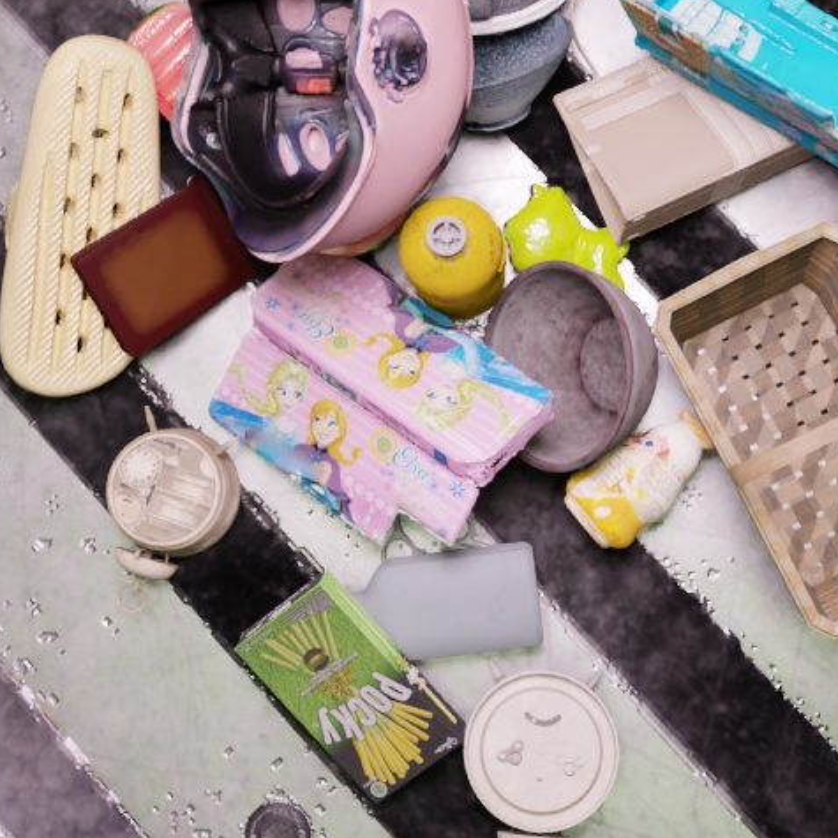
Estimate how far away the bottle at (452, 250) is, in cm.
111.7
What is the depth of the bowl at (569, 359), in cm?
113.1
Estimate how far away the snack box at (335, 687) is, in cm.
111.2
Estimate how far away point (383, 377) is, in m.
1.091
